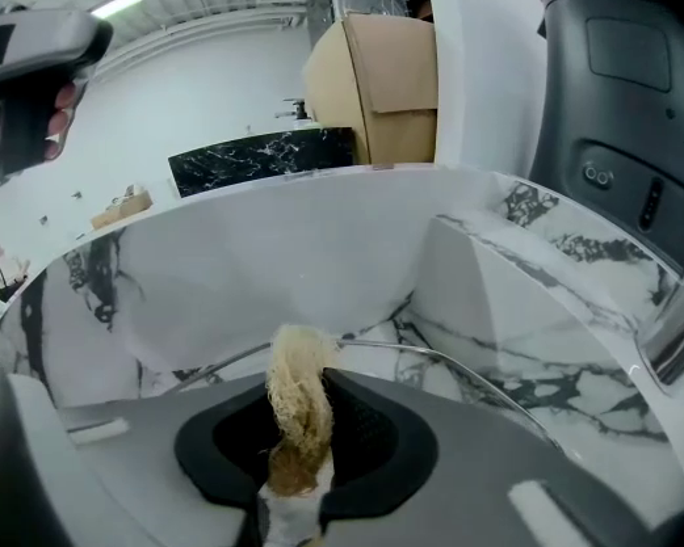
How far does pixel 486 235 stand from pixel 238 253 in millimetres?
186

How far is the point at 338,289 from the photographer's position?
17.8cm

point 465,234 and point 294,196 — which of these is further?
point 465,234

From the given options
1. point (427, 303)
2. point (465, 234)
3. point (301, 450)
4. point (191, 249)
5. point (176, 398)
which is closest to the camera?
point (176, 398)

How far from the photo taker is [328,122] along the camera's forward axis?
0.616 m

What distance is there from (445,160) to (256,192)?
56.6 cm

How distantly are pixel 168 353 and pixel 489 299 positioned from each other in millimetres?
289

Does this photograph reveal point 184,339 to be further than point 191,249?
Yes

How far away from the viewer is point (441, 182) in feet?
0.497

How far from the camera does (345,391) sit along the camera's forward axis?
0.086 meters

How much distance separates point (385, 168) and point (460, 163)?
0.467 m

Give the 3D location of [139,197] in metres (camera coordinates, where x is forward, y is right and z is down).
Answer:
(1.790, -2.717, -1.079)

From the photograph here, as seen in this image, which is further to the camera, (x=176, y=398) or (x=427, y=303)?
(x=427, y=303)

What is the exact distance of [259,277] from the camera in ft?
0.460

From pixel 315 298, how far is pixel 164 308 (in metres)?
0.130

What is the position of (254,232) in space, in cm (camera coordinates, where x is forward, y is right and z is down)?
(12.0, -5.7, -2.7)

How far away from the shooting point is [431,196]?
155 mm

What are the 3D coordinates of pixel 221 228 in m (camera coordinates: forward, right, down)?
(0.109, -0.075, -0.029)

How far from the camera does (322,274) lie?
16.1 cm

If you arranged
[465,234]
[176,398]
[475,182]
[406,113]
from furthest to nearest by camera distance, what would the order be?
[406,113], [475,182], [465,234], [176,398]

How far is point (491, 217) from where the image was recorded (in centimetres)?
17.4

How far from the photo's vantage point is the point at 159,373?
153mm
